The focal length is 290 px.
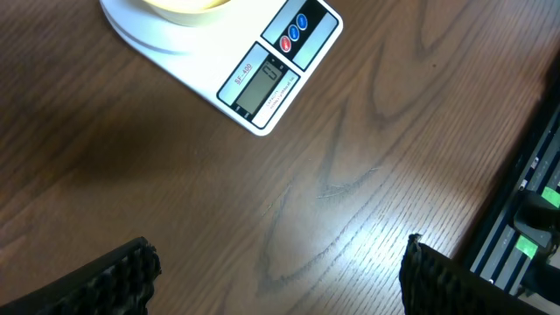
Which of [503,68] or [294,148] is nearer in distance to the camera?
[294,148]

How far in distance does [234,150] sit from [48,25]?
21.3 centimetres

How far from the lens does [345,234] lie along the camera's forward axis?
0.979 feet

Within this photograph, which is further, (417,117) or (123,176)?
(417,117)

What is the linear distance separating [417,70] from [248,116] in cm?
19.9

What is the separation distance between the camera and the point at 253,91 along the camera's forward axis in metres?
0.27

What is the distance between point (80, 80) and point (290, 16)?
21.4cm

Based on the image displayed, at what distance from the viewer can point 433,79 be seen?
321 mm

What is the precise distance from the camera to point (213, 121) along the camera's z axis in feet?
0.94

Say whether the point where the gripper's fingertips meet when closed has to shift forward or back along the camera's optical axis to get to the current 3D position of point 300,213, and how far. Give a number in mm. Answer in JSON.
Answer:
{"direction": "forward", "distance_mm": 198}

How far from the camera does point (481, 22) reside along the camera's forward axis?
333 mm

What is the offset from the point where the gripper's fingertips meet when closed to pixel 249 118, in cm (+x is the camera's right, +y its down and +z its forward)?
(-3.0, -7.1, 17.8)

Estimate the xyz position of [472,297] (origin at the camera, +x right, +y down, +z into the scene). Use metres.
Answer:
(0.047, 0.034, 0.069)

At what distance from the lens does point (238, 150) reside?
288mm

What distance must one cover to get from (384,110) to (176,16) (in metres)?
0.22

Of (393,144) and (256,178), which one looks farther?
(393,144)

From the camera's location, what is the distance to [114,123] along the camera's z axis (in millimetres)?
273

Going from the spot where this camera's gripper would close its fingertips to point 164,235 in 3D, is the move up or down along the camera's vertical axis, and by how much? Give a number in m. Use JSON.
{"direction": "down", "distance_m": 0.042}

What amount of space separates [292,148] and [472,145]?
0.689ft

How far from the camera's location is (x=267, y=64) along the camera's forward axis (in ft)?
0.91

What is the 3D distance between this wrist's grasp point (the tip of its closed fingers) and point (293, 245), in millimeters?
204

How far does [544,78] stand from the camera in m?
0.34

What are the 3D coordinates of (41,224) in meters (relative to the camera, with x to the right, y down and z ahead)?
(-0.223, 0.062, 0.260)

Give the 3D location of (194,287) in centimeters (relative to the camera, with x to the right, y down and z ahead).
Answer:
(-8.5, 12.6, 27.6)

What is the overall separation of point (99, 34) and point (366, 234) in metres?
0.34
